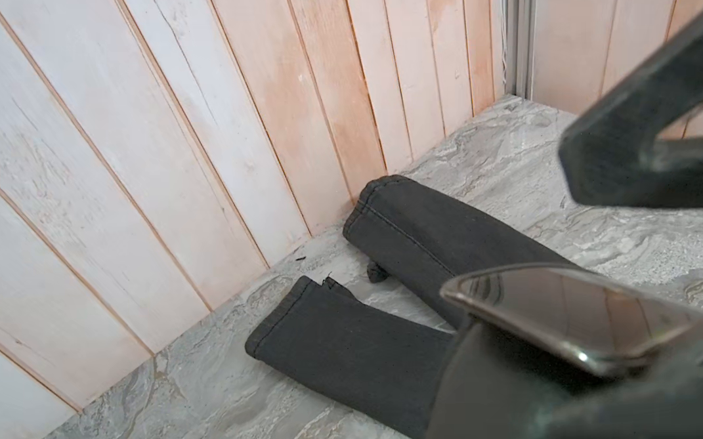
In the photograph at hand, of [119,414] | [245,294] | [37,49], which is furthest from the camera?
[245,294]

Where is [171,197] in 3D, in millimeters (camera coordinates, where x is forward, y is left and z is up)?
(447, 158, 15)

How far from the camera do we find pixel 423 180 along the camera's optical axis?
0.582m

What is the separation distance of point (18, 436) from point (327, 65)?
1.413ft

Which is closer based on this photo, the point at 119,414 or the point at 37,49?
the point at 37,49

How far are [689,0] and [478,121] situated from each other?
286mm

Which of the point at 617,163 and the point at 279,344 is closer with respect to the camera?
the point at 617,163

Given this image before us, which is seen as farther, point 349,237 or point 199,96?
point 349,237

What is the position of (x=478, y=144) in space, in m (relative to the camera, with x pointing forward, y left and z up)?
(0.616, -0.182, 0.096)

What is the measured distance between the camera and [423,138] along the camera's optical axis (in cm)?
62.6

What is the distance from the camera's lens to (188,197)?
0.456 meters

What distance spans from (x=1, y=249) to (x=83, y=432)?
16.8 cm

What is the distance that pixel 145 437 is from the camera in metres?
0.411

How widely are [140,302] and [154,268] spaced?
0.115 feet

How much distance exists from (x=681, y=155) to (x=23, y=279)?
455 mm

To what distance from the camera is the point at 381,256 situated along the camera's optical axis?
1.499 ft

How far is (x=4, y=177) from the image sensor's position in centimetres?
37.4

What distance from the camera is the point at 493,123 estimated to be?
648 mm

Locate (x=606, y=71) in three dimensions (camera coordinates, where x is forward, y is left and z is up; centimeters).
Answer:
(59.2, -35.9, 19.3)

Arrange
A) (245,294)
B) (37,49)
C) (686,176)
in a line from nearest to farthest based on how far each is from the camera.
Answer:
1. (686,176)
2. (37,49)
3. (245,294)

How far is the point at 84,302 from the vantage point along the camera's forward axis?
429 mm

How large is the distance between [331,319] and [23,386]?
0.854ft

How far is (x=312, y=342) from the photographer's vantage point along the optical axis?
16.50 inches
